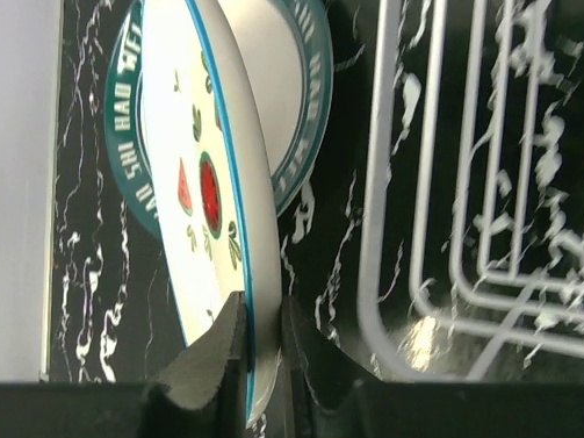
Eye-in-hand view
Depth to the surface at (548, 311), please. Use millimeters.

Roughly 212 mm from the viewpoint.

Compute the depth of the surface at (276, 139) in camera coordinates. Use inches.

The camera is 11.2 in from the surface at (276, 139).

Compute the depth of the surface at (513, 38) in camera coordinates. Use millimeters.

That's 220 mm.

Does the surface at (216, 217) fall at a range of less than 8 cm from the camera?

no

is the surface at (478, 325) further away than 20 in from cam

no

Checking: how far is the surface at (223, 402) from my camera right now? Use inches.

That's 2.6 in.

